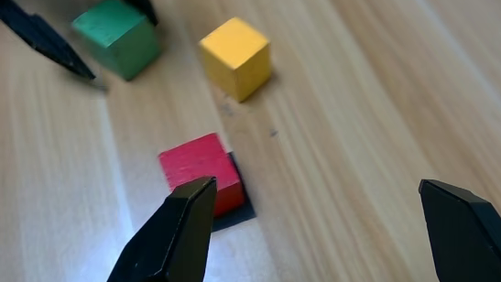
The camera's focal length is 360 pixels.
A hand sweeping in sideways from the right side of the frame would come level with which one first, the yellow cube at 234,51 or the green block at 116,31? the yellow cube
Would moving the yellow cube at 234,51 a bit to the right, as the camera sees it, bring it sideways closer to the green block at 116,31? no
